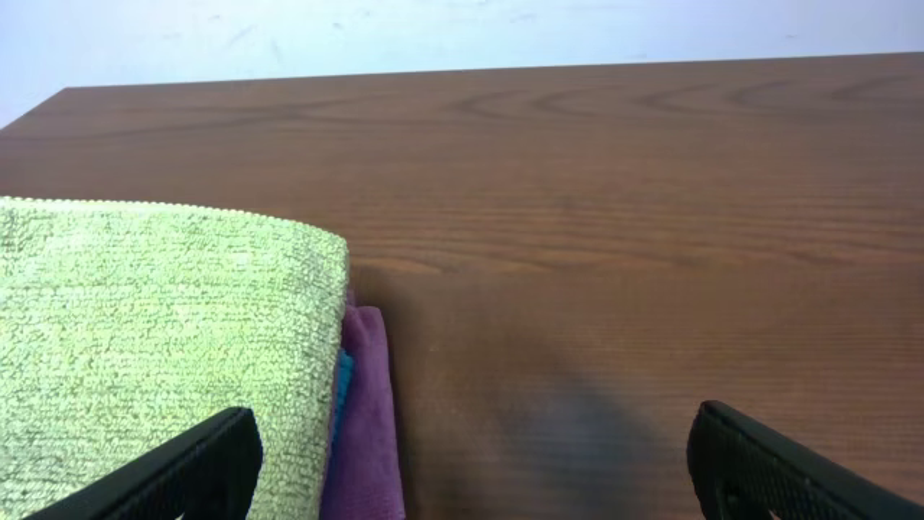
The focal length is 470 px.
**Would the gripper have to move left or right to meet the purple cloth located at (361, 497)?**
left

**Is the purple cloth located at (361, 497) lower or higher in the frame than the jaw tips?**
lower

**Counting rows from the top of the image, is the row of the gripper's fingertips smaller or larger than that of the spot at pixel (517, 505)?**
smaller

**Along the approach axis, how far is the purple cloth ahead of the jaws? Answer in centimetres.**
6.3

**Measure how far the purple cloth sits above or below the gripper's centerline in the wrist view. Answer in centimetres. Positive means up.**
-10.5

